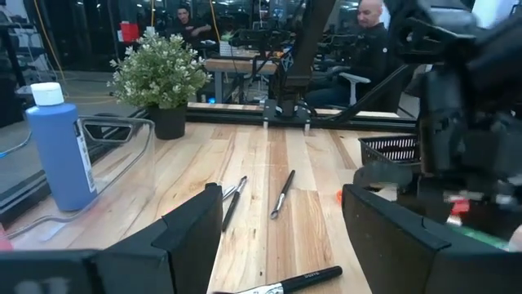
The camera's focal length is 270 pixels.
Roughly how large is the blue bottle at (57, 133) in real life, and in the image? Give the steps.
Real span: about 16.7 cm
Opposite edges: (43, 84), (79, 209)
Span in pixels = sqrt((79 - 43)^2 + (209 - 84)^2) = 130 px
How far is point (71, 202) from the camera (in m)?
0.352
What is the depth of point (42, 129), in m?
0.301
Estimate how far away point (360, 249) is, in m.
0.091
